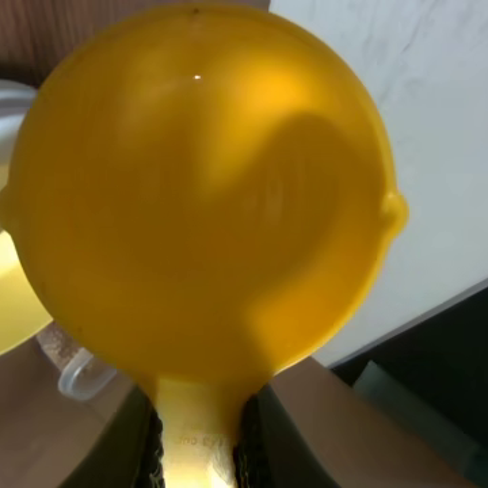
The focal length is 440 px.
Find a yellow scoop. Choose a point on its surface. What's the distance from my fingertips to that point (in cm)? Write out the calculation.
Where the fingertips would meet: pixel (201, 400), depth ≈ 9.5 cm
Yellow scoop: pixel (201, 209), depth ≈ 10.1 cm
Forward = object depth − fingertip depth = 10.1 − 9.5 = 0.6 cm
Right of the fingertips ≈ 0.0 cm
Down from the fingertips ≈ -4.2 cm
Straight-line distance = √(forward² + right² + down²) = √(0.6² + 0.0² + (-4.2)²) = 4.2 cm
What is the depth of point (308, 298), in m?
0.088
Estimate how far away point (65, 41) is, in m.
0.264
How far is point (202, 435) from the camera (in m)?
0.083
